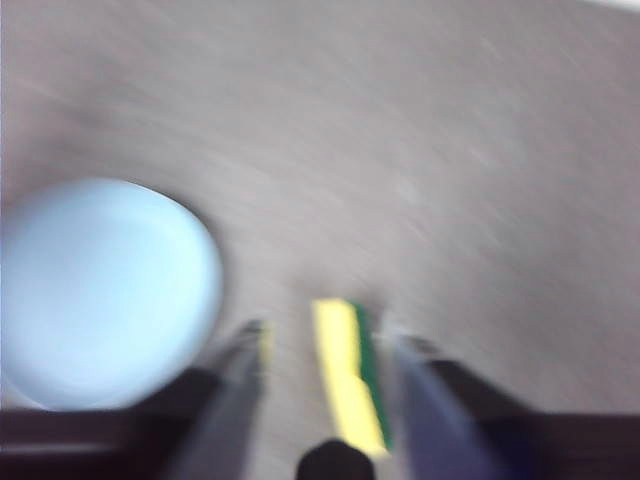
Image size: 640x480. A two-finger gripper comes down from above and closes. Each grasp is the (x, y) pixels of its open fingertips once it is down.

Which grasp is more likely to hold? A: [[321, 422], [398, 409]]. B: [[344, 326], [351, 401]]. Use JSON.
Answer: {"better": "A", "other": "too_narrow"}

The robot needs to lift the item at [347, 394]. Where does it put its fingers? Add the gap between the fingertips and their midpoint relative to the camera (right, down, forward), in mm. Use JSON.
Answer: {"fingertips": [[314, 386], [386, 371]], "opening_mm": 56, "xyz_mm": [17, 105, 339]}

